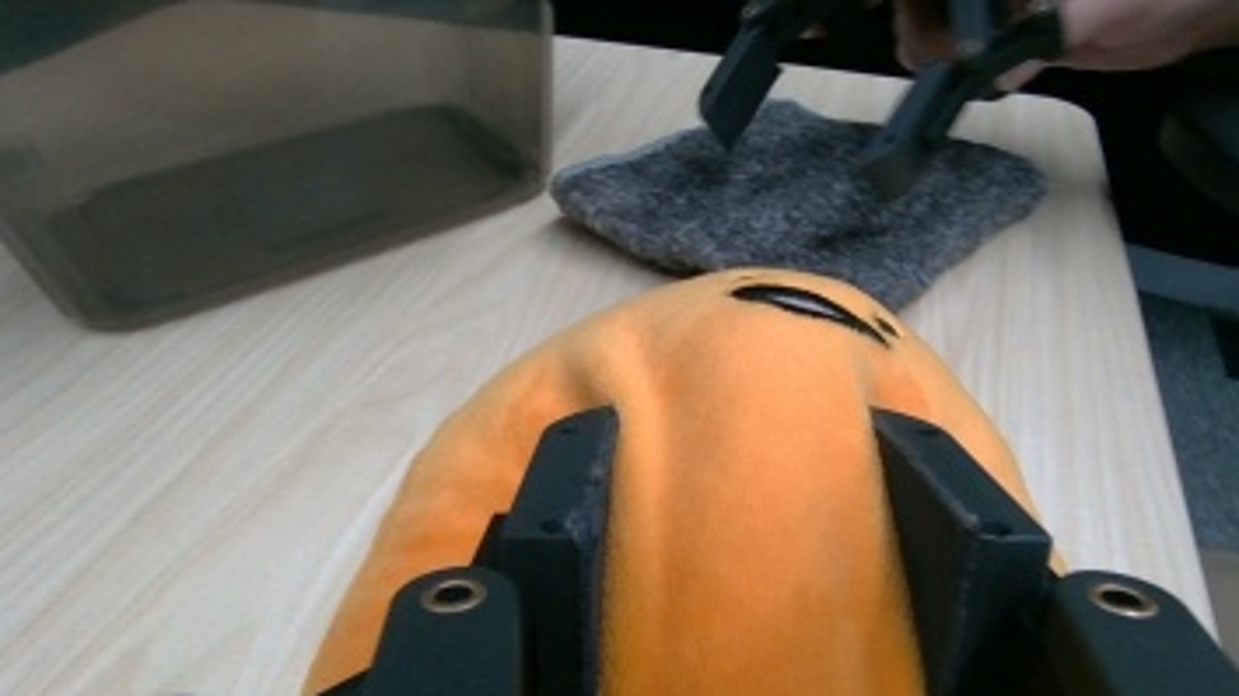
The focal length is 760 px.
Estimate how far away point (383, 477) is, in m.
0.223
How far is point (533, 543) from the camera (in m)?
0.073
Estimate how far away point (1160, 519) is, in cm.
21.4
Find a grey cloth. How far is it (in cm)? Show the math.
Pixel: (771, 204)
Edge pixels: (586, 163), (997, 229)
Span in the image = √((997 − 586)² + (229 − 163)²) = 416 px
Actual span ≈ 16.8 cm
Depth = focal length × actual span / span in the image = 760 × 16.8 / 416 = 30.7 cm
